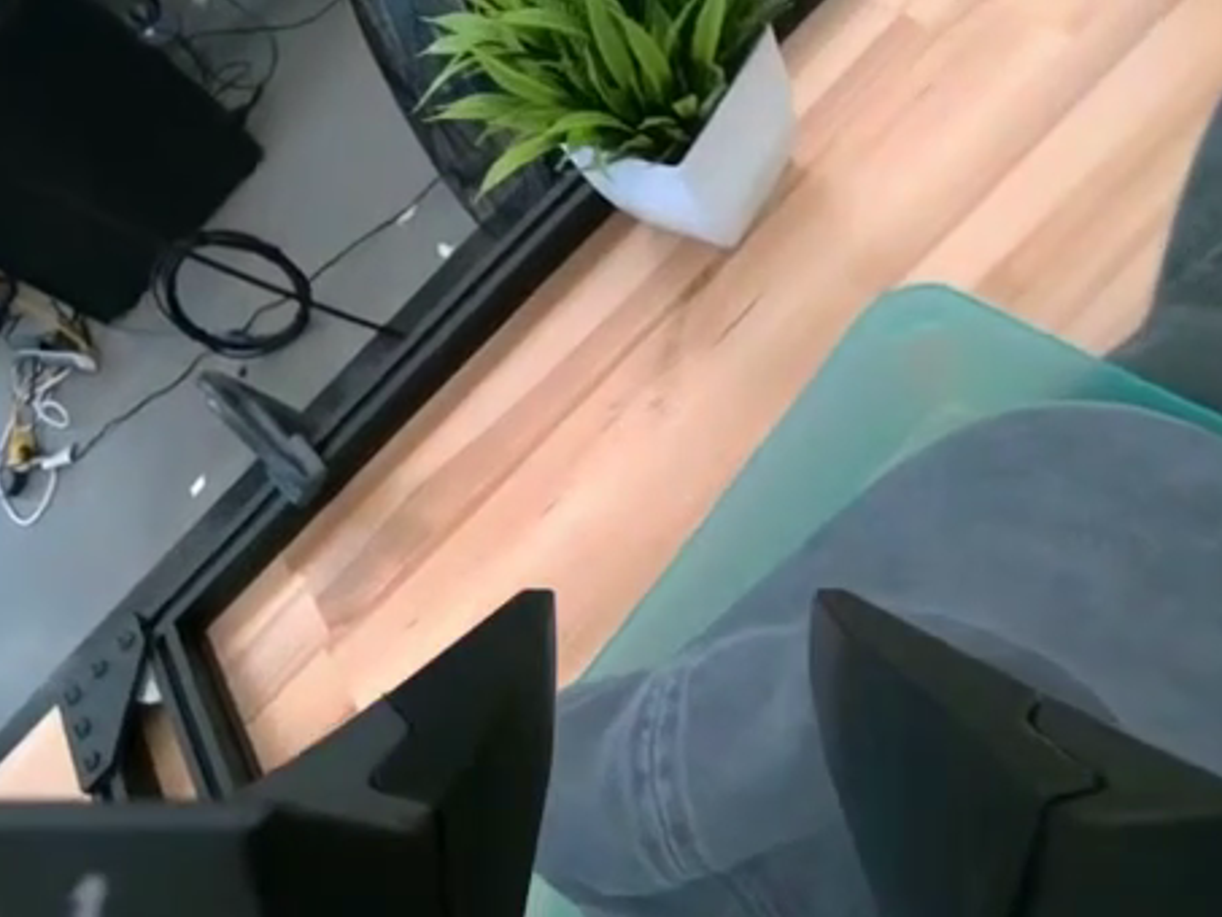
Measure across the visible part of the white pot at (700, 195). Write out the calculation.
Actual size: about 7.6 cm
Edges: (627, 212), (792, 114)
Apparent size = sqrt((792 - 627)^2 + (212 - 114)^2) = 192 px
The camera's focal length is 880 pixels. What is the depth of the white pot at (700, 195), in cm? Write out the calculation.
Depth = focal length * actual size / apparent size = 880 * 7.6 / 192 = 34.8 cm
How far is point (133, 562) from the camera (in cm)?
178.4
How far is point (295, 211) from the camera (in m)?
1.884
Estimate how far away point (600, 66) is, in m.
0.286
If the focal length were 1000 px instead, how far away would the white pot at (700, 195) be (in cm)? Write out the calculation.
Depth = focal length * actual size / apparent size = 1000 * 7.6 / 192 = 39.6 cm
